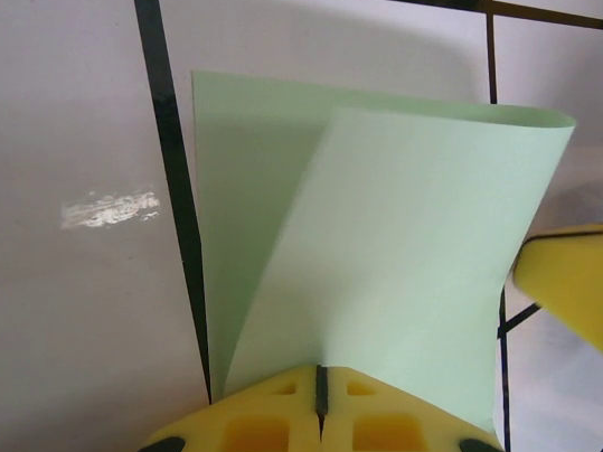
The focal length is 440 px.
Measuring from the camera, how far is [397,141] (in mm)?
96

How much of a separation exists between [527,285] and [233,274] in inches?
3.74

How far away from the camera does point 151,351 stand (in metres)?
0.074

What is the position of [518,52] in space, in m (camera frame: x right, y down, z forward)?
(0.069, -0.055, 0.137)

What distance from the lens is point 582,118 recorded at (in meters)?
0.170

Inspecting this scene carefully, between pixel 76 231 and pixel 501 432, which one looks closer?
pixel 76 231

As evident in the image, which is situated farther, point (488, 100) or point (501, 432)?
point (501, 432)

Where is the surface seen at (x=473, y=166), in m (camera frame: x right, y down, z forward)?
(0.042, -0.015, 0.106)

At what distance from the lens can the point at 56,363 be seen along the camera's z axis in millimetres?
66

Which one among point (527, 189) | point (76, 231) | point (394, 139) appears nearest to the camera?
point (76, 231)

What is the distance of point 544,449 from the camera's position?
0.564 feet

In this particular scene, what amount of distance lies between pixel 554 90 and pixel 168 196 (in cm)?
14.5

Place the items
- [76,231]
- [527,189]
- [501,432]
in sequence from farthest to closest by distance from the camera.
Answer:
[501,432], [527,189], [76,231]

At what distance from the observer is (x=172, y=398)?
0.077 m

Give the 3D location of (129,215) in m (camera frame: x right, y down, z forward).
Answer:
(-0.027, -0.002, 0.070)

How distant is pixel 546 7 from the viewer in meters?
0.146

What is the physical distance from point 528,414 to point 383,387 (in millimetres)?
115

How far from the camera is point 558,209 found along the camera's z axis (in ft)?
0.535

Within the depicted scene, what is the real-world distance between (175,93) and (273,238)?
0.031 metres

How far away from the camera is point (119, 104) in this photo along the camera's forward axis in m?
0.068

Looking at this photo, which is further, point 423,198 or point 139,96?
point 423,198

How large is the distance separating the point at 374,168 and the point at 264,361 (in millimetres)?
46

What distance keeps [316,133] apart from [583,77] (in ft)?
0.453
